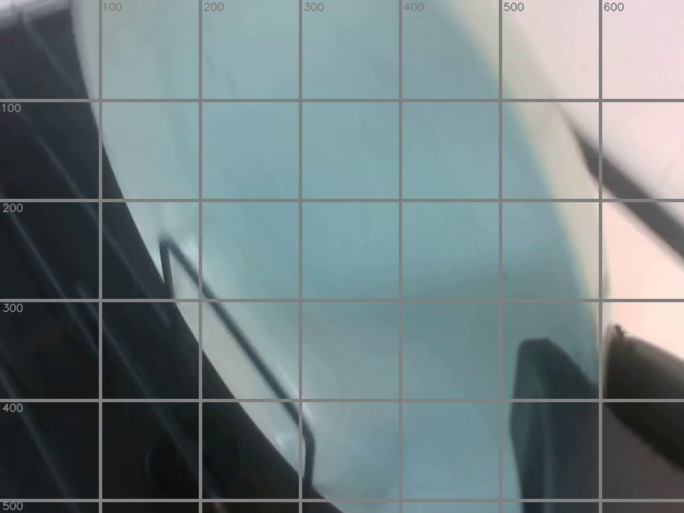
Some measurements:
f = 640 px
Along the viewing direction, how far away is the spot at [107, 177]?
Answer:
342 mm.
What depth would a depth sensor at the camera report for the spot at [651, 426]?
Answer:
102 mm.
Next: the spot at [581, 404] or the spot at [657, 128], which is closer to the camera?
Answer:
The spot at [581, 404].
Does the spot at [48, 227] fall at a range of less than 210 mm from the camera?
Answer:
No.
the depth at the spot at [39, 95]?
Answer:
367 mm.
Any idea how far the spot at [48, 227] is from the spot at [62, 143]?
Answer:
55 mm.
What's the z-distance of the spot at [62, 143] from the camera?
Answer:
350 mm.
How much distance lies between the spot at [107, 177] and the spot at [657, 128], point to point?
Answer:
309 mm.
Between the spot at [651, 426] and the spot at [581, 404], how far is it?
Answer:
20 mm.
